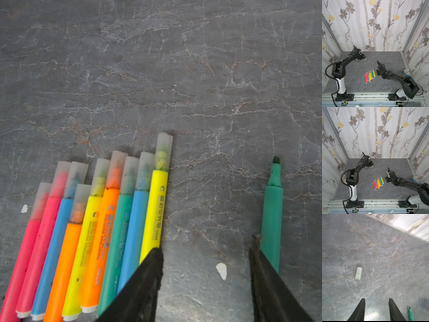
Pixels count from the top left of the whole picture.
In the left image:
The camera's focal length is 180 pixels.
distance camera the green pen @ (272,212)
about 13.3 centimeters
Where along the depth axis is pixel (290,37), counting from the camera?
about 16.7 centimeters
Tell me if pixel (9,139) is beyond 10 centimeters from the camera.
yes
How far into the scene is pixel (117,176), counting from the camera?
about 19.5 centimeters
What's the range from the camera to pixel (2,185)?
about 26.1 centimeters
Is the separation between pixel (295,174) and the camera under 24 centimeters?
yes
